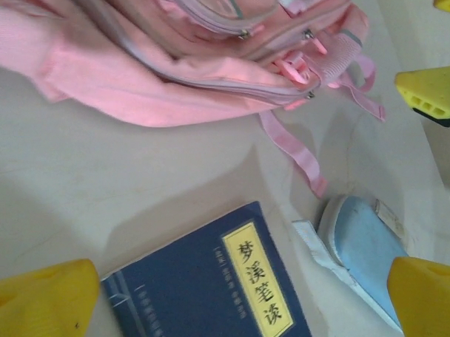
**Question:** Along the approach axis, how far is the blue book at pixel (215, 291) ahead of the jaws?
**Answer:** 8 centimetres

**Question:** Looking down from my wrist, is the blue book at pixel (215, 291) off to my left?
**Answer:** Yes

